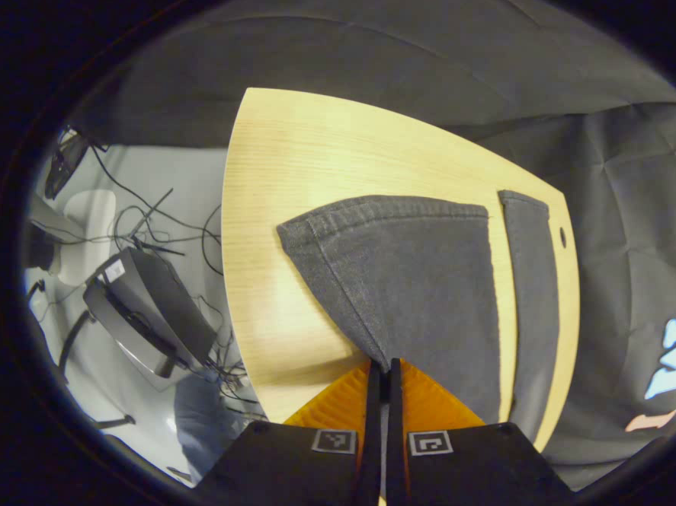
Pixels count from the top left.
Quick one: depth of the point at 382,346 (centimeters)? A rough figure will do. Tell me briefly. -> The depth of the point at 382,346 is 15 cm.
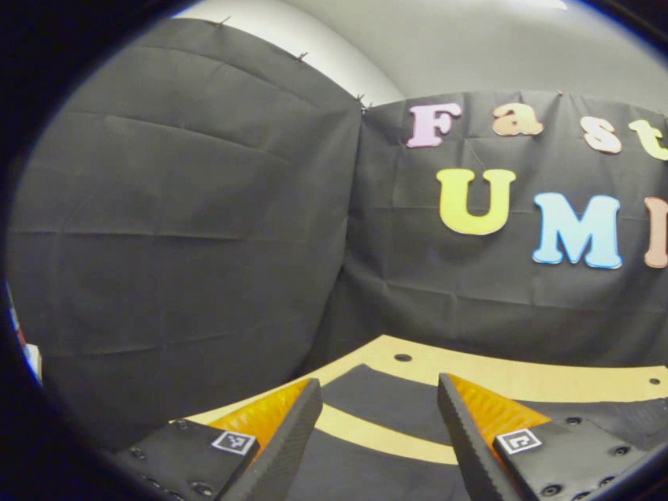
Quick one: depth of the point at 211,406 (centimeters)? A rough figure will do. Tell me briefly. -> The depth of the point at 211,406 is 91 cm.
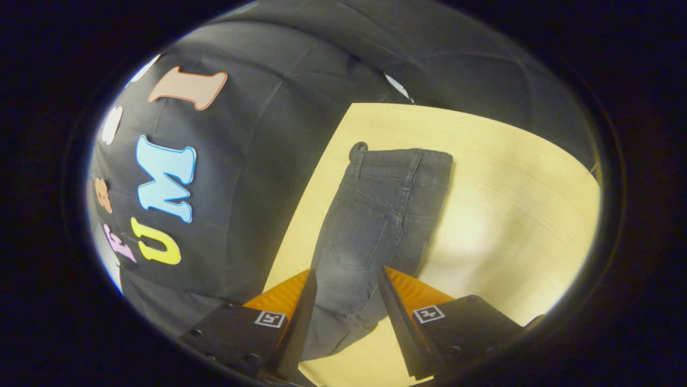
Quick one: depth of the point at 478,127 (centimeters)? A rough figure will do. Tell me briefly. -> The depth of the point at 478,127 is 19 cm.
